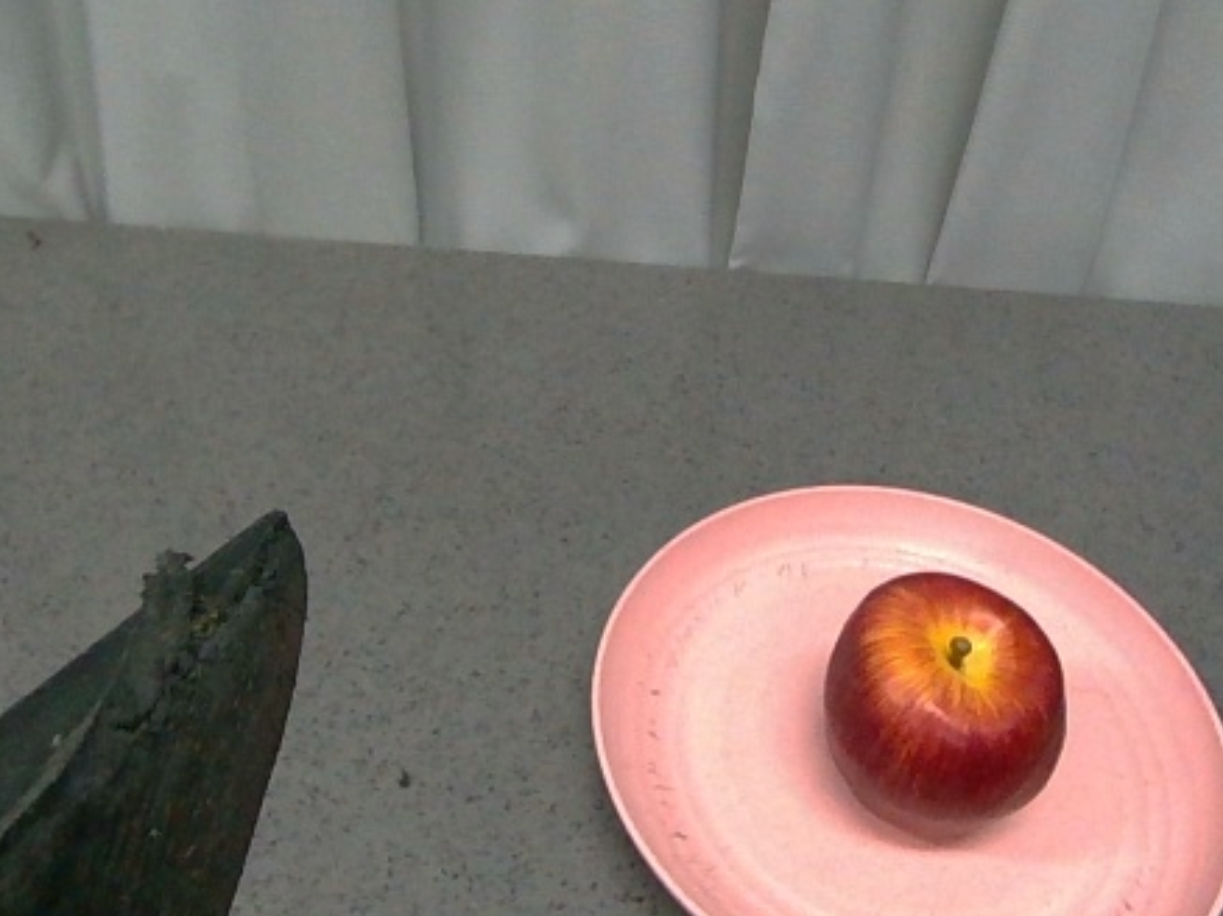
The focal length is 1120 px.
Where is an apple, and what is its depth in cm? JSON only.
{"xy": [945, 680], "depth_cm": 34.8}
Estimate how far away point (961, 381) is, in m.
0.62
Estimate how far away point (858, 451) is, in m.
0.56
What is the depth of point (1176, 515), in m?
0.54
